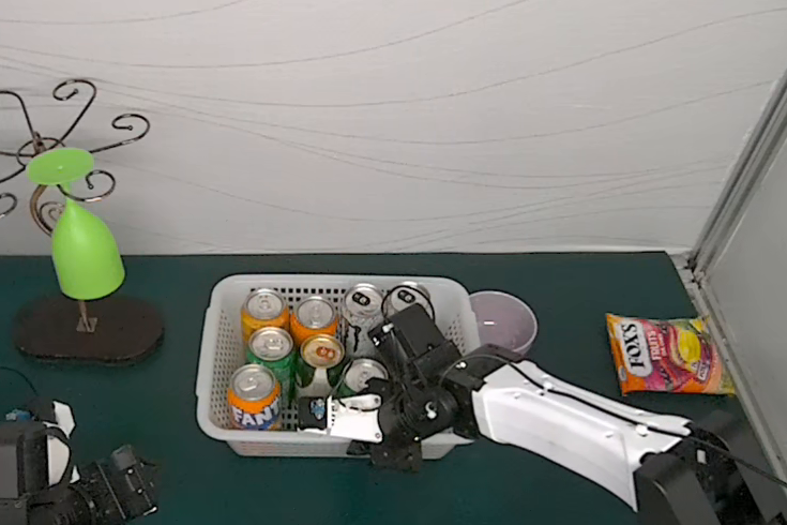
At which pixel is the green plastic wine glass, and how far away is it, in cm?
(88, 266), 95.5 cm
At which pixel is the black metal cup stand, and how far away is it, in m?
(95, 330), 1.138 m
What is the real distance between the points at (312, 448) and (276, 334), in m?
0.151
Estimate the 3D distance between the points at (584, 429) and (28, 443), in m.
0.445
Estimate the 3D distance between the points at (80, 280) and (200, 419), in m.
0.232
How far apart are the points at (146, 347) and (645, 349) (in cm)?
70.6
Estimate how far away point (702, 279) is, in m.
1.292
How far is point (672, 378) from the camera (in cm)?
108.0
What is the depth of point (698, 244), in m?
1.269
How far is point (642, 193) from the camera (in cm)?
119.2
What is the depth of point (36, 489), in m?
0.657
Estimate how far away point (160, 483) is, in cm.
79.8
